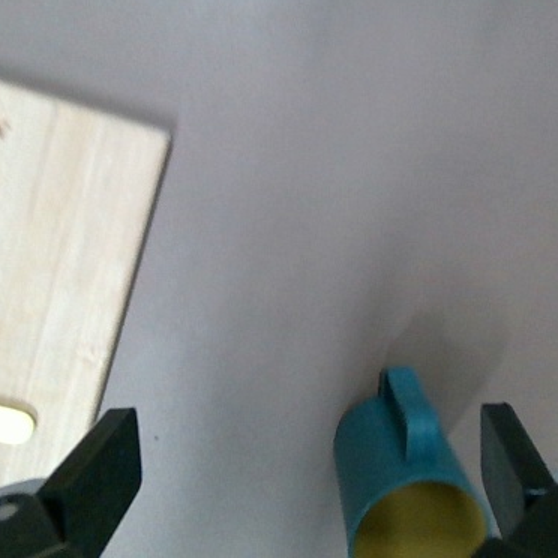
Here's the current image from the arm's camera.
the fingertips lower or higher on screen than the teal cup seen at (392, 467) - Higher.
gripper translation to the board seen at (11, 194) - Left: 7.0 in, up: 1.7 in, forward: 6.6 in.
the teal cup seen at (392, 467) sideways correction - Right: 1.4 in.
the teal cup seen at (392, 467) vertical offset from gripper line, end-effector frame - Down: 4.1 in.
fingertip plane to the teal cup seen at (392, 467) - 5.6 in.
